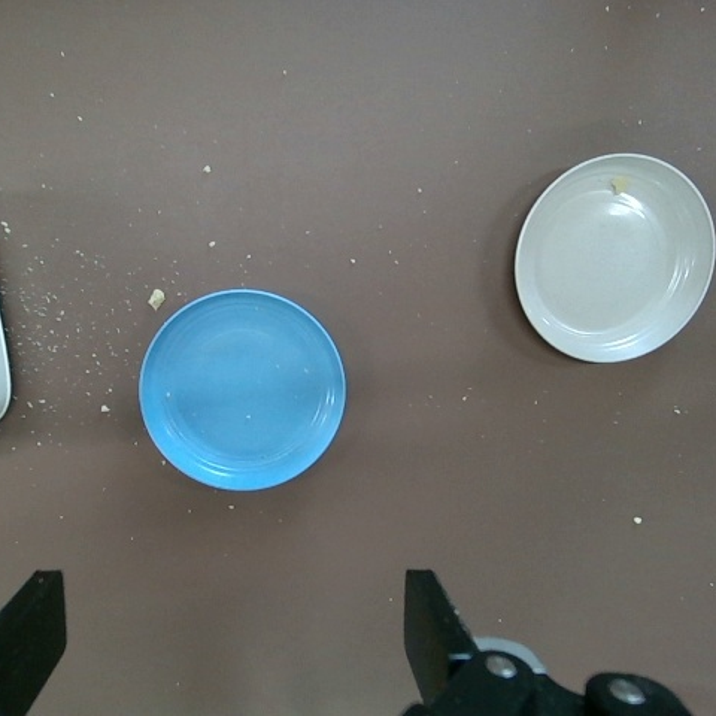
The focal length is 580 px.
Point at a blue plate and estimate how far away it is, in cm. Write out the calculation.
Pixel: (243, 373)
Edges: (140, 390), (345, 390)
Apparent span = 345 - 140 = 205 px
Real span ≈ 19.8 cm
Distance = focal length * real span / apparent span = 580 * 19.8 / 205 = 56.0 cm
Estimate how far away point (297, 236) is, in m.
0.56
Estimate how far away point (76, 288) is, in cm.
55.7
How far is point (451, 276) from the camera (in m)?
0.57
